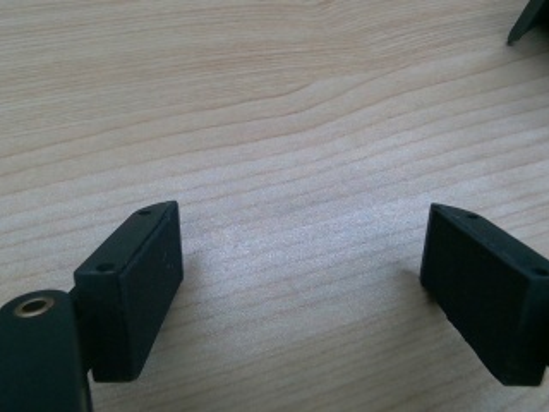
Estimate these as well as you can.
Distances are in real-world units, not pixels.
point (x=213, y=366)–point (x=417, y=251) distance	6.8 centimeters
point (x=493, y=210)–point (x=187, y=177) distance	10.1 centimeters
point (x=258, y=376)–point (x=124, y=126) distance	9.6 centimeters
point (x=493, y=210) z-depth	12.2 centimeters
